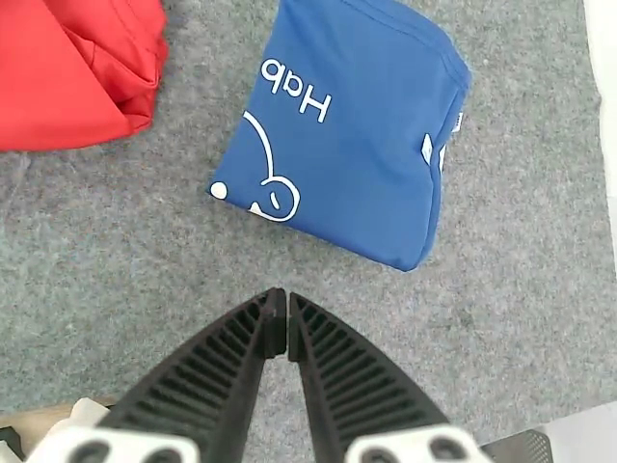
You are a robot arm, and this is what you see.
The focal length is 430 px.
Operator: Would the point at (544, 178) be more than 0.9 meters from the camera in this shot?
Robot: No.
Operator: Tell me the distance from the viewpoint to the point at (191, 385). Give it in m. Tell me briefly.
Robot: 0.089 meters from the camera.
Operator: Tell me the distance from the viewpoint to the point at (600, 322). Give it in m. Tell me briefly.
Robot: Around 0.420 meters.
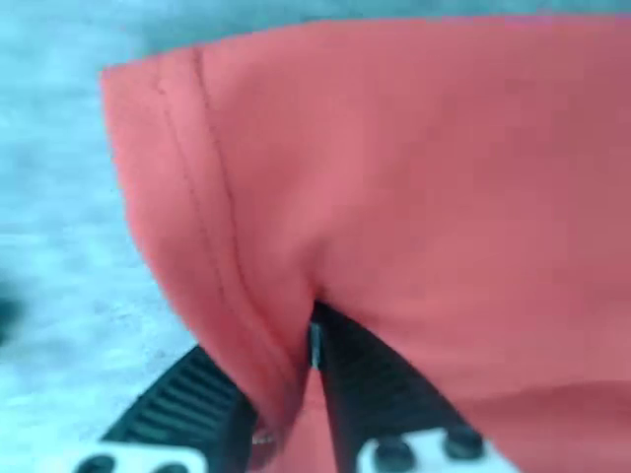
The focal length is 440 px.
Operator: Would the point at (503, 152) be more than 0.08 meters from the camera in this shot?
Robot: Yes.
Operator: Tell me the distance from the viewpoint to the point at (76, 362). Give it in m. Tell me briefly.
Robot: 0.130 meters from the camera.
Operator: Tell me the distance from the viewpoint to the point at (40, 399). Give it in m. Tell me briefly.
Robot: Around 0.137 meters.
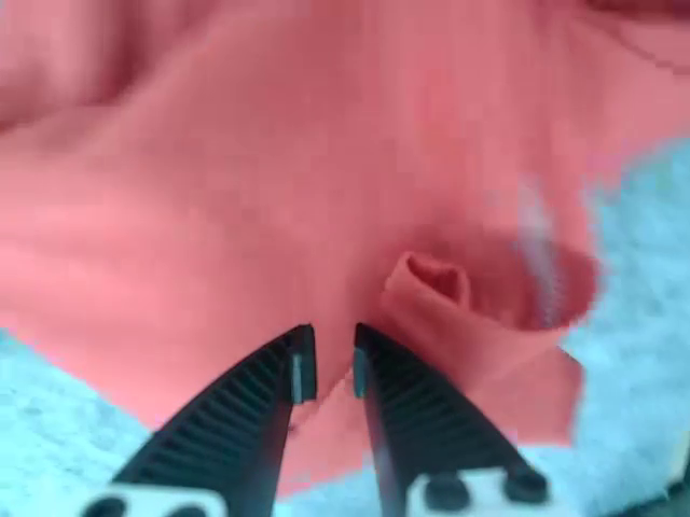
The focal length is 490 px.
Operator: Would the point at (358, 316) be more than 0.11 meters from the camera in this shot?
Robot: Yes.
Operator: Tell me the distance from the viewpoint to the point at (38, 404). Give it in m. Tell me briefly.
Robot: 0.179 meters from the camera.
Operator: Tell me the distance from the viewpoint to the point at (656, 191). Give it in m. Tell me briefly.
Robot: Around 0.139 meters.
